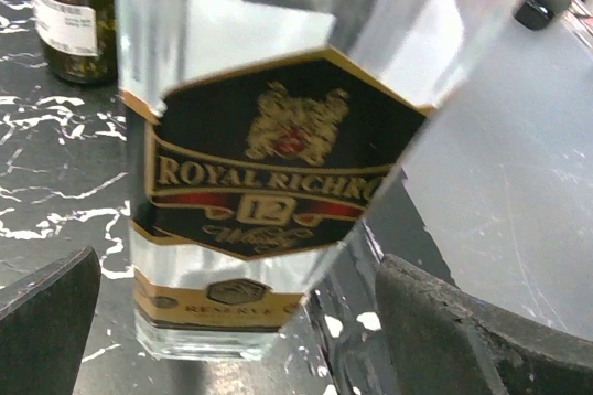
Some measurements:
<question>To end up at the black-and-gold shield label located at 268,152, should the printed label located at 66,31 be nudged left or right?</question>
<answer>right</answer>
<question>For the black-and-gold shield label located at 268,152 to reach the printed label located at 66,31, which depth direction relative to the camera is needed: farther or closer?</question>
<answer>farther</answer>
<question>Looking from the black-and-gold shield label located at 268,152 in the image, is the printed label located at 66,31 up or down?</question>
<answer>up</answer>
